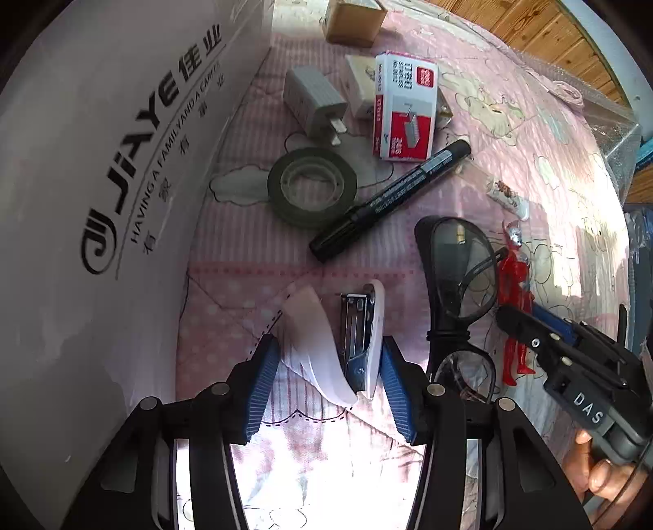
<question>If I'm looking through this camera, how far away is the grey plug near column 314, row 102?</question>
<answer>0.116 m</answer>
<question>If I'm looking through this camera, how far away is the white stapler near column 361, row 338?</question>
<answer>0.115 m</answer>
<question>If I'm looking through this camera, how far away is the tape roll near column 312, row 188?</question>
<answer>0.134 m</answer>
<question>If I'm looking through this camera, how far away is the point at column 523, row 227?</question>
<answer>0.167 m</answer>
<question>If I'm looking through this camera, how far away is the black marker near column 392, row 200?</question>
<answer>0.132 m</answer>
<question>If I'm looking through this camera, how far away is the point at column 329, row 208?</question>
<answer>0.133 m</answer>
